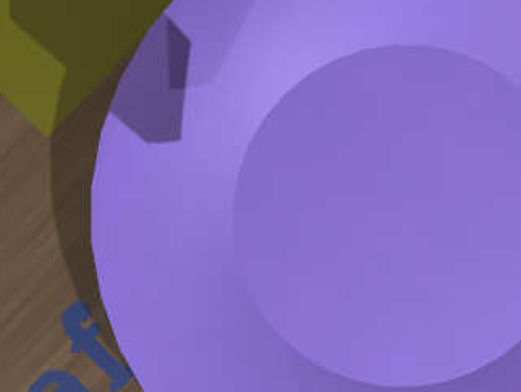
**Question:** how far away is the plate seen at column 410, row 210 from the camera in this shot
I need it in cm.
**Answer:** 23.5 centimetres

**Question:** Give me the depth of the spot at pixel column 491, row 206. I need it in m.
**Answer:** 0.235 metres

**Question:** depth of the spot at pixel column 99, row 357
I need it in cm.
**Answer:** 24.3 centimetres

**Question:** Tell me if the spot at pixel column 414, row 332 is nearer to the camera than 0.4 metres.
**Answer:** yes

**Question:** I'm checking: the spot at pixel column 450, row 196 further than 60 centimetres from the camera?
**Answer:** no

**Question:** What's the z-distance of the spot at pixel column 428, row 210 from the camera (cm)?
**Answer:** 23.5 centimetres

